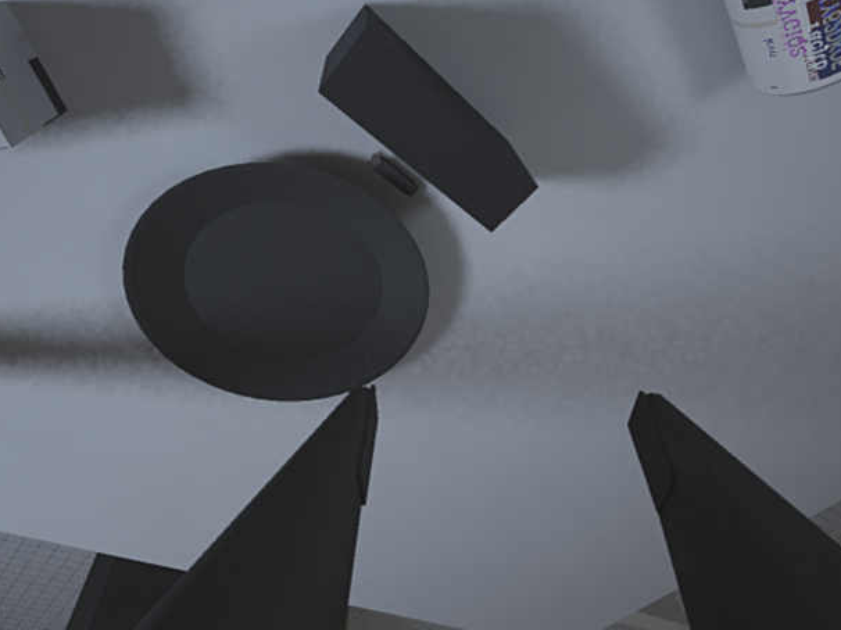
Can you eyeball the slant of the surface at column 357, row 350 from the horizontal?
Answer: 25 deg
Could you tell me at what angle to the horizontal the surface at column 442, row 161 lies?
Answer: 0 deg
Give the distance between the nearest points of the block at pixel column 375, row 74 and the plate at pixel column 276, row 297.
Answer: 4.8 centimetres
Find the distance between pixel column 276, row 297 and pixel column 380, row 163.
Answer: 14.4 centimetres
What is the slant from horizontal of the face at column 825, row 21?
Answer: 20 deg
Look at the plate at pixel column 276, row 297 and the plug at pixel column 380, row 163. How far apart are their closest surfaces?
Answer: 2.0 centimetres
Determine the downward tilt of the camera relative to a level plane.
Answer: 51 deg
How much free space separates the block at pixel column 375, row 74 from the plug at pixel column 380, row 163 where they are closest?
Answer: 2.6 centimetres
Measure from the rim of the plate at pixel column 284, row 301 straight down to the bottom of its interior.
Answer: 1.8 centimetres
